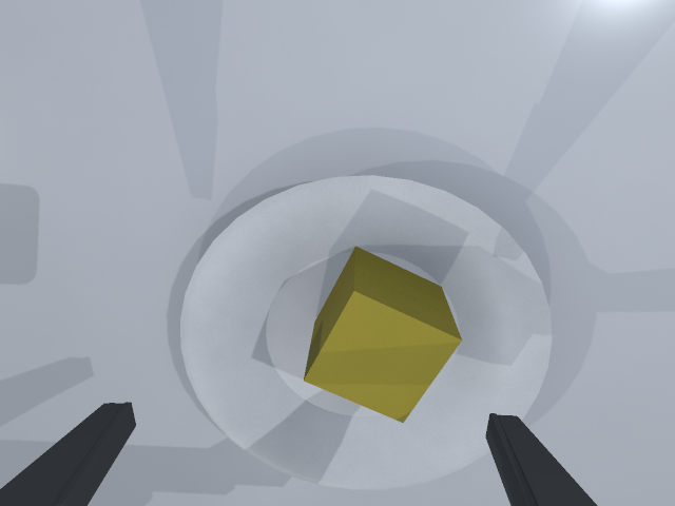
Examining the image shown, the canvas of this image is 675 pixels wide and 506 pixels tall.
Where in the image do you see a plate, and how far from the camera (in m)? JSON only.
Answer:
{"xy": [284, 296], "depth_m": 0.177}

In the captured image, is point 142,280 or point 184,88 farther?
point 142,280

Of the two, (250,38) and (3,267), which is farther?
(3,267)

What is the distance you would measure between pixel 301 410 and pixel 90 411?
0.345 feet

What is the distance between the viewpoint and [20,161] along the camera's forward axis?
0.544 ft

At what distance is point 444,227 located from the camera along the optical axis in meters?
0.153

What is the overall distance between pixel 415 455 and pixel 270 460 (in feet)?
0.213

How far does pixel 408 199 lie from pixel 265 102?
0.061 meters

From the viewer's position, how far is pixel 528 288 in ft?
0.519

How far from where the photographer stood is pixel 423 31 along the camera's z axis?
0.142 m

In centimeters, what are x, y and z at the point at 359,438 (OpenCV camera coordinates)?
(1.0, 8.4, 19.7)

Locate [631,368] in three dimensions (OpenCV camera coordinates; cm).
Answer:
(12.6, 5.0, 18.6)

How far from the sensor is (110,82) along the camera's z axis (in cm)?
15.3

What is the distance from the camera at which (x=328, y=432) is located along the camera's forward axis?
0.197m

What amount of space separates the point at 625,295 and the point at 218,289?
16.1 cm

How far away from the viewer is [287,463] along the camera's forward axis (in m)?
0.197

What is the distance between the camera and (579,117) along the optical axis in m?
0.150

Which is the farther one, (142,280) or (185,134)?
(142,280)

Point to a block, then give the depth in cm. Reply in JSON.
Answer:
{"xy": [381, 336], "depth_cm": 13.6}
